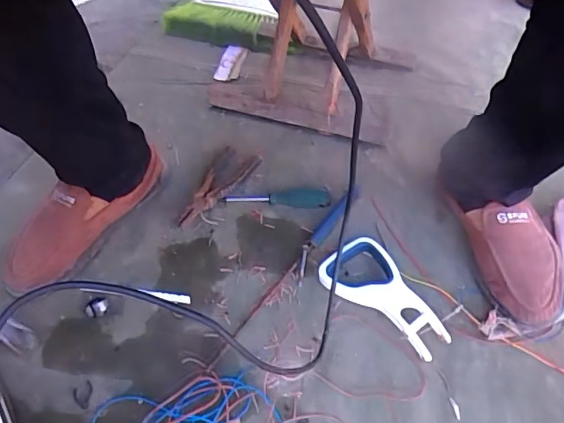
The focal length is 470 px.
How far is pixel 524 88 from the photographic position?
0.44m

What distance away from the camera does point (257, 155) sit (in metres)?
0.72

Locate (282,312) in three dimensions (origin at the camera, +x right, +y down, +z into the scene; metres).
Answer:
(0.000, 0.119, 0.564)

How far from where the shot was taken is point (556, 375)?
499mm

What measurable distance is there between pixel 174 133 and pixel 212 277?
0.975ft

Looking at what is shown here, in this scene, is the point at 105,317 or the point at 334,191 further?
the point at 334,191

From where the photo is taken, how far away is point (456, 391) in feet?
1.63

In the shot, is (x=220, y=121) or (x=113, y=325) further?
(x=220, y=121)

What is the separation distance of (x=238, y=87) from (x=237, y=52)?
0.14m

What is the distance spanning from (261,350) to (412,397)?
0.17 metres

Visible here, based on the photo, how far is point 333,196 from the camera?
675mm

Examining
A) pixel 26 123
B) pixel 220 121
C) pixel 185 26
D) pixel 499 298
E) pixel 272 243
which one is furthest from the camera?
pixel 185 26

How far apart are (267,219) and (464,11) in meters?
0.76

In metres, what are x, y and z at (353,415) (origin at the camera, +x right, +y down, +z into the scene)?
(0.072, 0.206, 0.481)

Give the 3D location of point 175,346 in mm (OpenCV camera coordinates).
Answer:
(-120, 152, 537)

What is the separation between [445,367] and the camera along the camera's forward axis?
1.691 feet

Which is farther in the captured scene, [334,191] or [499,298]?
[334,191]

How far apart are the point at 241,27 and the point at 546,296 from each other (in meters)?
0.73

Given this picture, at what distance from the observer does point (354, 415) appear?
0.48m

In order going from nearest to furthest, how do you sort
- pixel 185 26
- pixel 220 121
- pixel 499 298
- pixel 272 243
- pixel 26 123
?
pixel 26 123 → pixel 499 298 → pixel 272 243 → pixel 220 121 → pixel 185 26

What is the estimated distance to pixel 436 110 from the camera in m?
0.82

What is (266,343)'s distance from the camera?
0.54 meters

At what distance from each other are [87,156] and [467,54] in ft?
2.54
